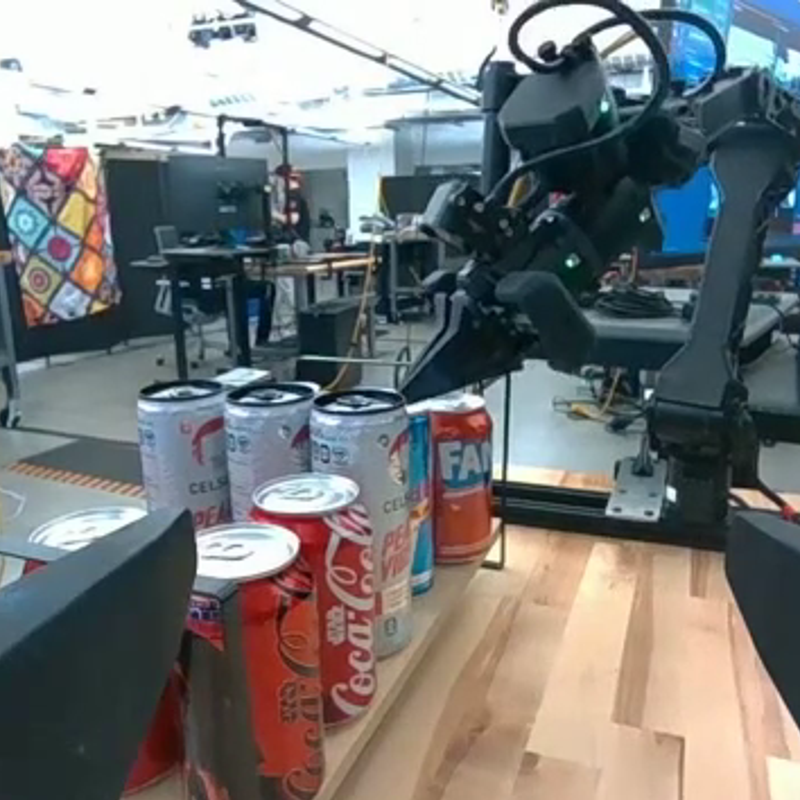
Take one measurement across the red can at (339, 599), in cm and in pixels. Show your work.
Physical size: about 12.3 cm
Endpoints: (296, 476), (372, 694)
Size in the image = sqrt((372 - 296)^2 + (694 - 476)^2) = 231 px
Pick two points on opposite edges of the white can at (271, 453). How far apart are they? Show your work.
Physical size: about 4.7 cm
Endpoints: (229, 453), (308, 453)
Size in the image = 308 - 229 = 79 px
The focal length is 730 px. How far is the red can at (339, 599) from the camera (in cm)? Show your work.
Distance = focal length * physical size / size in the image = 730 * 12.3 / 231 = 38.9 cm
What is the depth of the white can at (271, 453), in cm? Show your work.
Distance = focal length * physical size / size in the image = 730 * 4.7 / 79 = 43.4 cm
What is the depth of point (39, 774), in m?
0.069
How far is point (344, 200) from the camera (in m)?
5.597
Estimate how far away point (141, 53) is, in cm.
529.3
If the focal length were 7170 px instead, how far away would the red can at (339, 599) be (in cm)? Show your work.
Distance = focal length * physical size / size in the image = 7170 * 12.3 / 231 = 381.8 cm
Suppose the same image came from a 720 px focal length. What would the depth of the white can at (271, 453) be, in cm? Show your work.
Distance = focal length * physical size / size in the image = 720 * 4.7 / 79 = 42.8 cm
